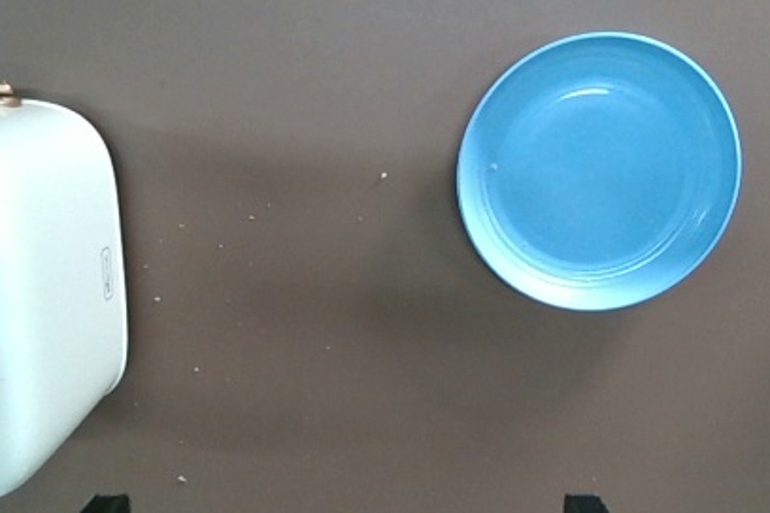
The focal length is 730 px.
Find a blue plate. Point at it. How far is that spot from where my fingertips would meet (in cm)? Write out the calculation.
Where the fingertips would meet: at (351, 508), depth ≈ 16.4 cm
Blue plate: at (602, 157), depth ≈ 52.6 cm
Ahead = object depth - fingertip depth = 52.6 - 16.4 = 36.2 cm
Right of the fingertips ≈ 15.8 cm
Down from the fingertips ≈ -11.6 cm
Straight-line distance = √(ahead² + right² + down²) = √(36.2² + 15.8² + (-11.6)²) = 41.2 cm
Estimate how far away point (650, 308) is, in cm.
56.2
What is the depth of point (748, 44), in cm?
51.1
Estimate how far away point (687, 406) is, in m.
0.583
